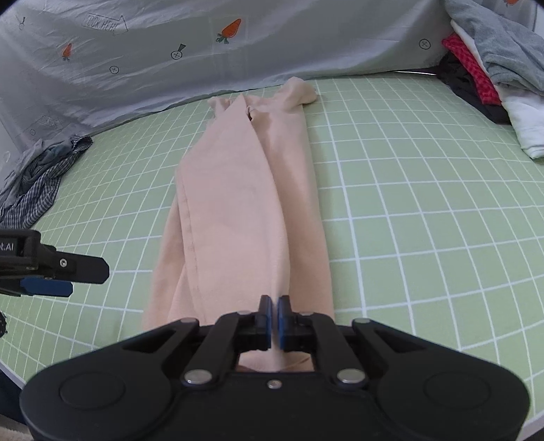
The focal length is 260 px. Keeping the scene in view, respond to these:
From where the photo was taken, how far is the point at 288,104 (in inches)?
14.59

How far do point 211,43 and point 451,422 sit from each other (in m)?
0.637

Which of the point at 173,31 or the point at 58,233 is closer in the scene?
the point at 58,233

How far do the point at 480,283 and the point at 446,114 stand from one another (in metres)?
0.324

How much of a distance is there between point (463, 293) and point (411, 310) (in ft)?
0.179

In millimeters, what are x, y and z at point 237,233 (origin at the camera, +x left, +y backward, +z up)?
(26, -197, -10)

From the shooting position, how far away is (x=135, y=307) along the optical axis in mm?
226

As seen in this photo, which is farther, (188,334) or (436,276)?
(436,276)

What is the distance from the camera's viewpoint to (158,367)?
0.053 meters

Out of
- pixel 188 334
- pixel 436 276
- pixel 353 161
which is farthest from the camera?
pixel 353 161

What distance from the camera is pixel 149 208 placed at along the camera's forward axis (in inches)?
12.67

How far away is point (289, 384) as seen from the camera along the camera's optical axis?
0.167 ft

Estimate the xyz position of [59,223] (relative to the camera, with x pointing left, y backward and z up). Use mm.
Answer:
(398, -370, 3)

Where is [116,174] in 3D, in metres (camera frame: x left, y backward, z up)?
(0.287, -0.416, 0.089)

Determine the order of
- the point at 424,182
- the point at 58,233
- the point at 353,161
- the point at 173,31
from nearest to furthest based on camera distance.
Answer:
the point at 424,182 → the point at 353,161 → the point at 58,233 → the point at 173,31

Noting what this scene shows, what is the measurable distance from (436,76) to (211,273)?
2.174 ft

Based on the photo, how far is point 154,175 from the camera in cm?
37.5

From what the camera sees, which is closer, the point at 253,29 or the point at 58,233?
the point at 58,233

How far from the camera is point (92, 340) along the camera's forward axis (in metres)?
0.207

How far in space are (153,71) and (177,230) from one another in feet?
1.671

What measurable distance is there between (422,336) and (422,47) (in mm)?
588

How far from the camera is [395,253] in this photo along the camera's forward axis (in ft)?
0.697

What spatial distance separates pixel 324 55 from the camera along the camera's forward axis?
0.474m
